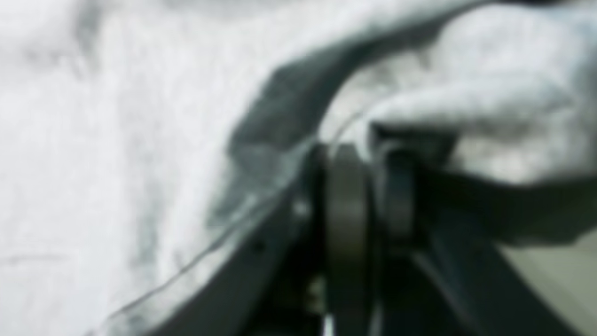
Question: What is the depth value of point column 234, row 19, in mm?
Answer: about 147 mm

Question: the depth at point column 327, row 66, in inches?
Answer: about 4.8 in

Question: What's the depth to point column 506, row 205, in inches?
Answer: about 3.9 in

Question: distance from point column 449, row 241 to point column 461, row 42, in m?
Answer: about 0.045 m

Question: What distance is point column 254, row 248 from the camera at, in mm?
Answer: about 86 mm

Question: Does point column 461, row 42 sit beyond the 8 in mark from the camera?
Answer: nope

